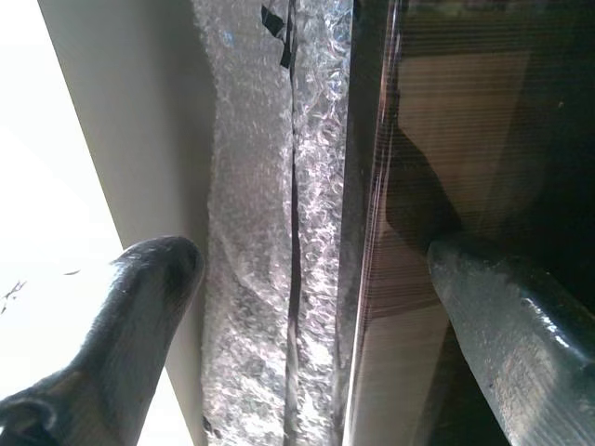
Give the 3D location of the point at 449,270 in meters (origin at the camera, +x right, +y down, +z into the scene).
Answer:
(0.036, 0.012, 0.088)

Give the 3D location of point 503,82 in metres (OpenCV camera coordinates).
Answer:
(0.046, -0.031, 0.083)

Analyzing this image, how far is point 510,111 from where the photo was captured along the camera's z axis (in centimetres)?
8.5

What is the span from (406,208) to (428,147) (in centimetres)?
1.8

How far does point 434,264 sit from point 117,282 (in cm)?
7.7

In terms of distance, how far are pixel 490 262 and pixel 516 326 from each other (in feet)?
0.05

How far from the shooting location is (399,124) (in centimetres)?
9.1

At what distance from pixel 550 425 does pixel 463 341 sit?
0.02 m

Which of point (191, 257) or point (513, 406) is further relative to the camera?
point (191, 257)

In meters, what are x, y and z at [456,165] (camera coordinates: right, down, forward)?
(0.039, -0.013, 0.091)

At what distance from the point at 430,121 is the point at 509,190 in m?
0.03

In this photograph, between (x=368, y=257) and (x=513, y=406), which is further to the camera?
(x=368, y=257)

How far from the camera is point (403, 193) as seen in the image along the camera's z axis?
0.323 feet

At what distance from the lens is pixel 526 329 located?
0.202 feet

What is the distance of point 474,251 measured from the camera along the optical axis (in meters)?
0.08

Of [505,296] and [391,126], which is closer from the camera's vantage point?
[505,296]

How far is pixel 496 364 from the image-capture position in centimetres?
7.1

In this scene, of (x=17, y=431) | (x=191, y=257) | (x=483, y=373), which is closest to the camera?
(x=17, y=431)

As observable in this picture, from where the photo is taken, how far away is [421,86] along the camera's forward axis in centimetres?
8.9

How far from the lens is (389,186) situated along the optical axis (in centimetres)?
9.8

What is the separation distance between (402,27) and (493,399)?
0.08m

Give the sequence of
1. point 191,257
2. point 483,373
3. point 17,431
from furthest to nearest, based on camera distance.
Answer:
point 191,257
point 483,373
point 17,431

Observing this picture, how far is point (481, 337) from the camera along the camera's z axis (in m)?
0.08
